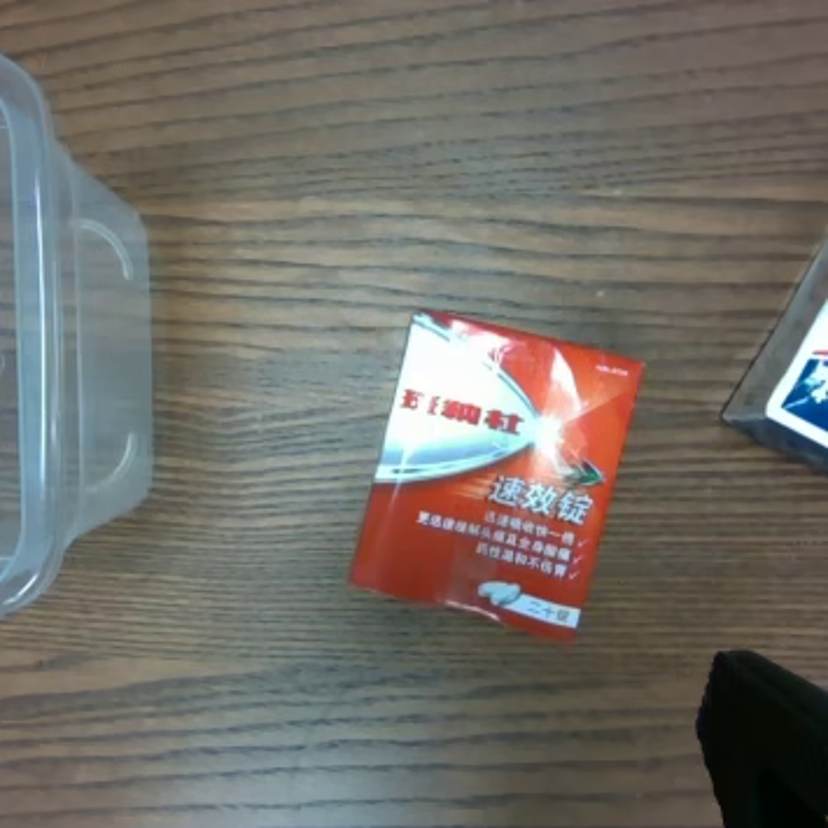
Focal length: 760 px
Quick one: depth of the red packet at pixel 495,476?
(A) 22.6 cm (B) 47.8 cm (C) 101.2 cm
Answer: A
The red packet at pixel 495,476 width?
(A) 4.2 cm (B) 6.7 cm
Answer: B
